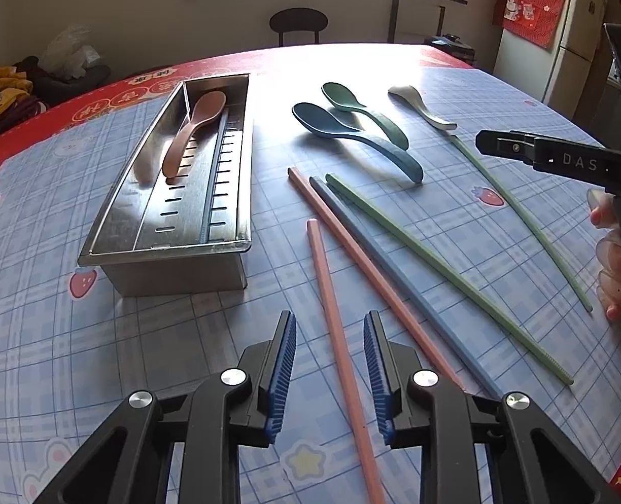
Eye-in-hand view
Where along the depth axis is the spot at pixel (423, 202), counting from the camera?

Maybe 8.9 inches.

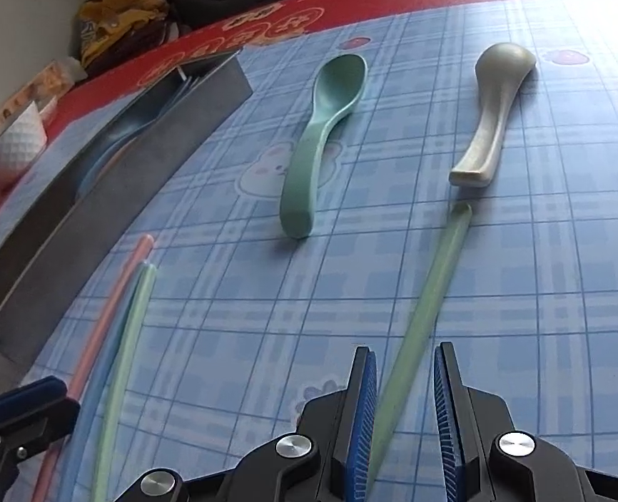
Where along the depth axis is the spot at pixel (217, 174), counting from the camera?

Maybe 10.9 inches.

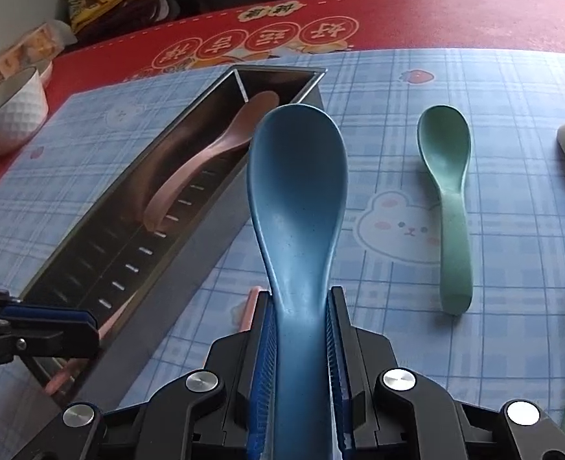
Where along the depth axis is the spot at pixel (521, 22), counting from the camera?

Maybe 13.8 inches.

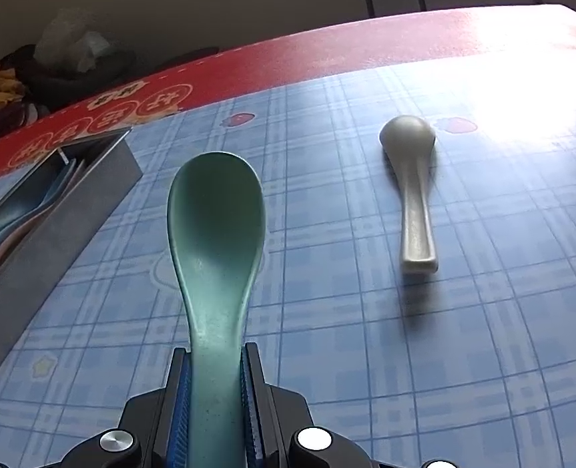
Where along the depth axis is the spot at pixel (153, 190), counting from the camera?

Maybe 11.5 inches.

